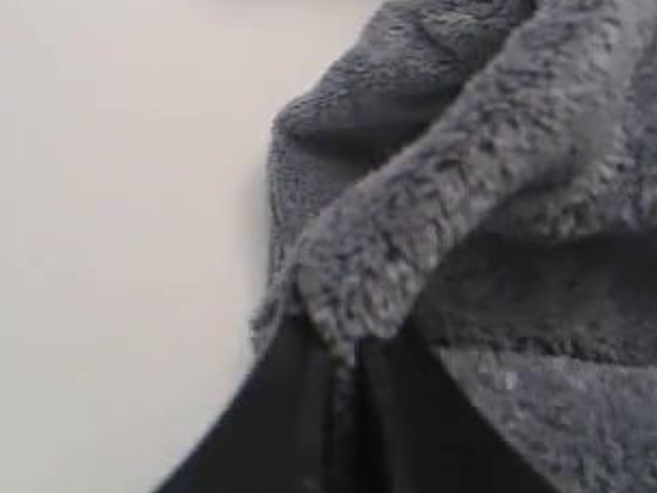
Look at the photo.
* **distance from camera to point column 91, row 254:** 42 centimeters
* **distance point column 7, row 308 to point column 433, row 489:** 38 centimeters
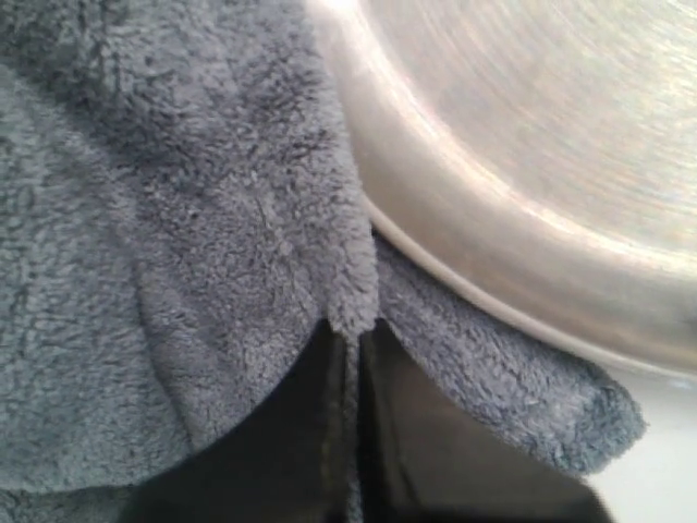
* **distance from camera to point column 435, row 100:** 11 centimeters
* **distance point column 485, row 287 to the towel at column 195, row 218:** 6 centimeters
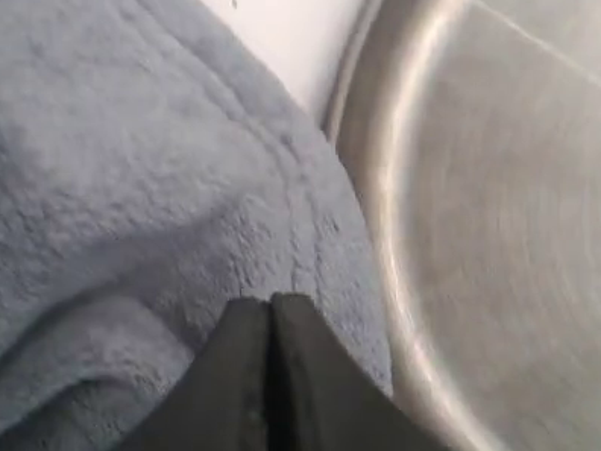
* **distance from camera to the towel at column 8, row 126:** 13 centimeters
* **distance the plate at column 539, row 199 to point column 583, row 125:** 2 centimeters
